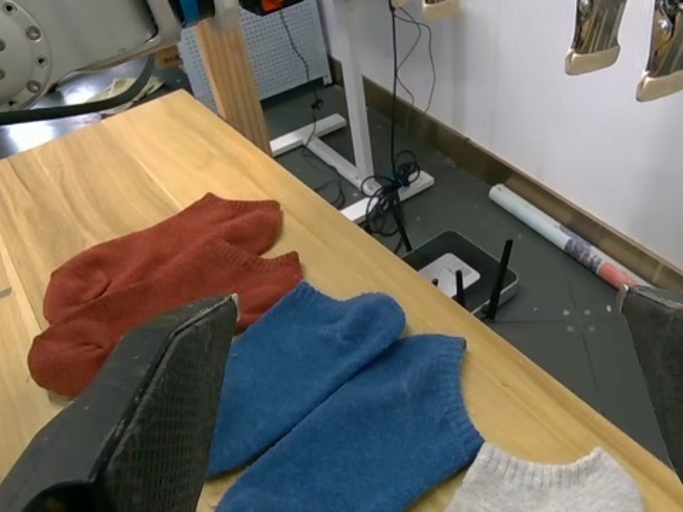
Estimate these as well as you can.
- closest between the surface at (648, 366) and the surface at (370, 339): the surface at (648, 366)
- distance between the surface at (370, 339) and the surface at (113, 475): 29.2 centimeters
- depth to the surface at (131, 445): 6.5 centimeters
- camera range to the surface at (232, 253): 43.0 centimeters
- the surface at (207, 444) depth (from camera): 9.0 centimeters
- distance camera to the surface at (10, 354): 41.6 centimeters
